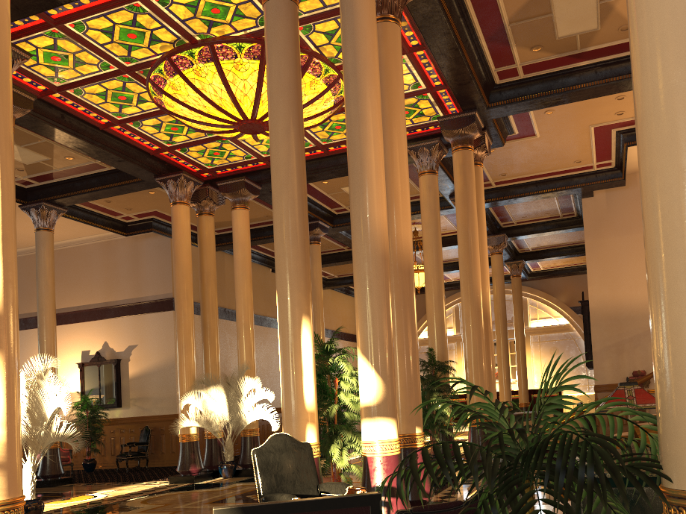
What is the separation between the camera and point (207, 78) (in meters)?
9.61

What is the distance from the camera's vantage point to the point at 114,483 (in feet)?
42.5

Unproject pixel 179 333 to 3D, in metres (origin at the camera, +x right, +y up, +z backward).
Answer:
(-3.09, -1.48, -12.57)

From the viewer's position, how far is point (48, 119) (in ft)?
35.7

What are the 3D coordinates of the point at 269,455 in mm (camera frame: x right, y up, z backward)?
(-506, -1400, -4494)

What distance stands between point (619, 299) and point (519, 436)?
14.2 m

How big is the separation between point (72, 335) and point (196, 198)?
7.10 metres

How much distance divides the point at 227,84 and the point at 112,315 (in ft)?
33.4

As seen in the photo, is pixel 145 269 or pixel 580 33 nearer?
pixel 580 33

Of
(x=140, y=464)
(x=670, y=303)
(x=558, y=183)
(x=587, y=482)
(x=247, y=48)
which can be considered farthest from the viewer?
(x=140, y=464)

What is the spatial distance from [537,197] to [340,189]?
4.69 meters

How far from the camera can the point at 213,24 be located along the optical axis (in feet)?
29.5

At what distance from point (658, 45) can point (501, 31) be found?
7694mm

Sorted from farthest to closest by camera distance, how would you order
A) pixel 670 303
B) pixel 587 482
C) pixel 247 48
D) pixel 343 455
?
pixel 247 48 → pixel 343 455 → pixel 670 303 → pixel 587 482

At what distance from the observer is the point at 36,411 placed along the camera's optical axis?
818 centimetres

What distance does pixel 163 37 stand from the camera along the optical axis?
925 cm

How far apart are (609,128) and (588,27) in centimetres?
382

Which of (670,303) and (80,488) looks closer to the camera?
(670,303)

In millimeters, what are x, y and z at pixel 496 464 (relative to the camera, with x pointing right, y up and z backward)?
(547, -723, -2170)

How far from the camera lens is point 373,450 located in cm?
573

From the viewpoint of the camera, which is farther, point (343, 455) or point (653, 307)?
point (343, 455)

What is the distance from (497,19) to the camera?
29.8 ft

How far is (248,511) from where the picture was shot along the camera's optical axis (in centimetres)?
234
